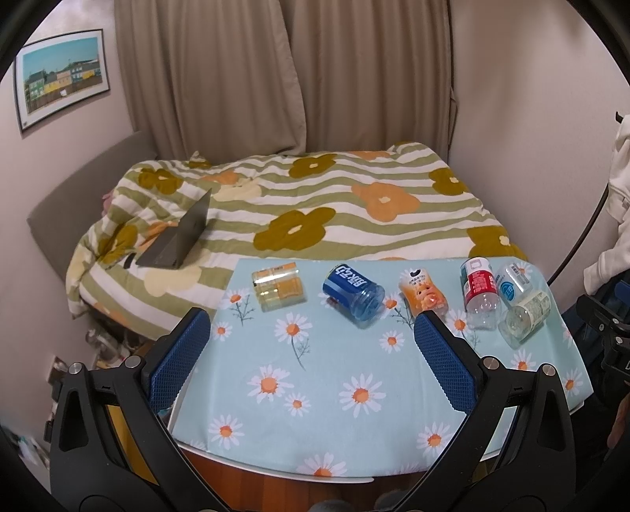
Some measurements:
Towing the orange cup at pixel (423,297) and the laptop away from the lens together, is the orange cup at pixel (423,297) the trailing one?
yes
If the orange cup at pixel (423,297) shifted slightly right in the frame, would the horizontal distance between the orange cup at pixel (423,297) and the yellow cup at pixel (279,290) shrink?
no
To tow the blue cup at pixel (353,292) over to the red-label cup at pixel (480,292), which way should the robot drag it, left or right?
right
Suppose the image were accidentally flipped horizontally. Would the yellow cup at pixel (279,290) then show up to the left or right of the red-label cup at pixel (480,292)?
right
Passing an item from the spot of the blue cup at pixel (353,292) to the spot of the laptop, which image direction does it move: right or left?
left
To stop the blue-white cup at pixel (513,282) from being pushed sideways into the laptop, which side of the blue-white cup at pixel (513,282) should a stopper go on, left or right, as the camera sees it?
left
